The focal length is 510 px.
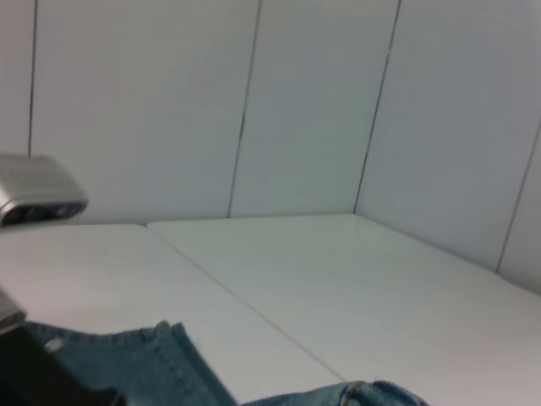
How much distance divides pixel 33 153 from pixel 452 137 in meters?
0.81

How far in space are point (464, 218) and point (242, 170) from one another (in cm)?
47.9

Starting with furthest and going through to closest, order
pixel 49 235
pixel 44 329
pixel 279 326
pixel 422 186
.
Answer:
pixel 422 186
pixel 49 235
pixel 279 326
pixel 44 329

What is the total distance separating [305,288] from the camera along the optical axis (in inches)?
30.56

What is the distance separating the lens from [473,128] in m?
1.06

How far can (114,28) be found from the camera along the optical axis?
0.81m

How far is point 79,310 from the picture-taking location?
0.59 meters

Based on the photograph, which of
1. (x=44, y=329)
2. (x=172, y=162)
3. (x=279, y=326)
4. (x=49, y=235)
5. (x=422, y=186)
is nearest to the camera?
(x=44, y=329)

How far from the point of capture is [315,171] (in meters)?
1.17

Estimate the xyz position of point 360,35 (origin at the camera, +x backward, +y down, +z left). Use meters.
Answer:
(-1.122, -0.369, -0.184)

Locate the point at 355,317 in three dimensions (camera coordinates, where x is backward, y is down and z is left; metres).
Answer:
(-0.705, 0.156, -0.109)

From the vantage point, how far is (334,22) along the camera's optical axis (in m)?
1.07

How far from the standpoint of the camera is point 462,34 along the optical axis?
3.500 ft

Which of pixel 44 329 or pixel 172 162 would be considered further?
pixel 172 162

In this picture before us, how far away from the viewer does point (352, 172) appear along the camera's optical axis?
124.5cm

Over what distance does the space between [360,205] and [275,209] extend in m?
0.26

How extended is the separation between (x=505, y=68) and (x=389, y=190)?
1.188 ft

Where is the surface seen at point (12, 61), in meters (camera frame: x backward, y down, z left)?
(-0.744, -0.206, 0.379)

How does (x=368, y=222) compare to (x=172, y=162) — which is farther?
(x=368, y=222)

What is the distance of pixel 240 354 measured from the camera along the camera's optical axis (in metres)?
0.56

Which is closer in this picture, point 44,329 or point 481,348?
point 44,329

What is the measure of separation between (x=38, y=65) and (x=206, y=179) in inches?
14.00

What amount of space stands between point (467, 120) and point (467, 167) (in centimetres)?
9.6
